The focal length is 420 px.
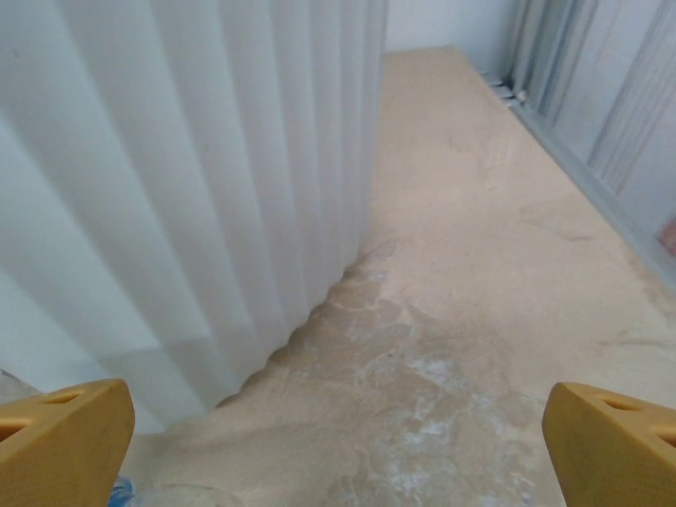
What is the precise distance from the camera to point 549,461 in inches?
7.47

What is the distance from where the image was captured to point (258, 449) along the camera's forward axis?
201mm

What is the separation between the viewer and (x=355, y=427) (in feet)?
0.675

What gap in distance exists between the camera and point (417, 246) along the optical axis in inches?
11.24

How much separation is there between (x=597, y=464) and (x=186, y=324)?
0.399ft

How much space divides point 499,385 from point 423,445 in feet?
0.172

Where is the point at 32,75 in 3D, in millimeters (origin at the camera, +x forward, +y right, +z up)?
(74, -54, 31)

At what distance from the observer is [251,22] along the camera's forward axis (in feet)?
0.341

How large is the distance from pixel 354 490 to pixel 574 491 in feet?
0.413

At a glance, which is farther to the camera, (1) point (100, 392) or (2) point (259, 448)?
(2) point (259, 448)

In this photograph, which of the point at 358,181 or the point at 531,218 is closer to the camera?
the point at 358,181

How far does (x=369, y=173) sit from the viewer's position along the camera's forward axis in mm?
219

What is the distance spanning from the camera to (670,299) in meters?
0.245

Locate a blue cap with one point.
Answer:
[119, 491]

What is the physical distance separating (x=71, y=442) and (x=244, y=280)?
8.7 cm

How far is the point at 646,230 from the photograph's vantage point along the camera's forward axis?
34.4 cm

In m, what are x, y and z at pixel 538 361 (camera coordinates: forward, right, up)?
(0.223, 0.109, -0.060)

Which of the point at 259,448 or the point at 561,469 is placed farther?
the point at 259,448
